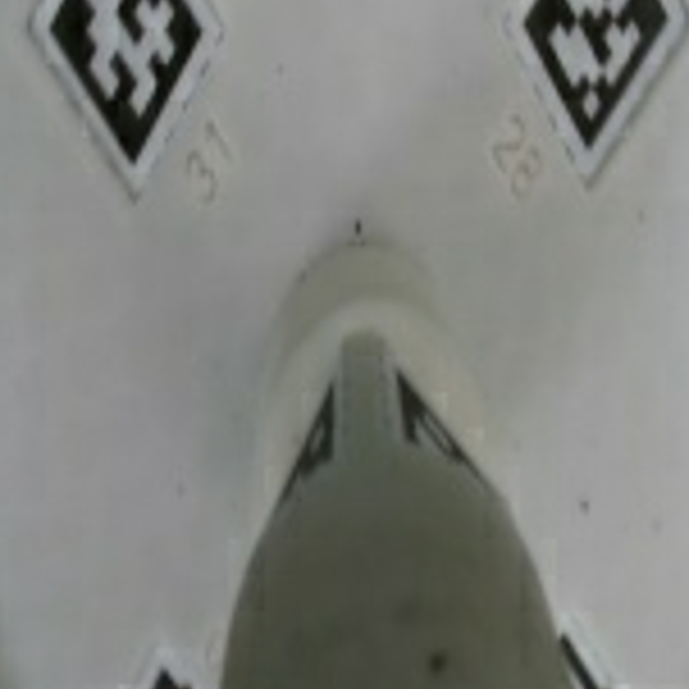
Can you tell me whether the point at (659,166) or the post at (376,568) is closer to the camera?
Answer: the post at (376,568)
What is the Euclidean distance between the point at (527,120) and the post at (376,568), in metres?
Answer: 0.085 metres
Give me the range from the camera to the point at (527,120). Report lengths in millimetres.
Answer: 141 millimetres
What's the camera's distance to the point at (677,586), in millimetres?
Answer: 157 millimetres
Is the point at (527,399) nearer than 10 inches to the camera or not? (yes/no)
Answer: yes
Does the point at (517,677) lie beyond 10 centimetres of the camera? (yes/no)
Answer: no
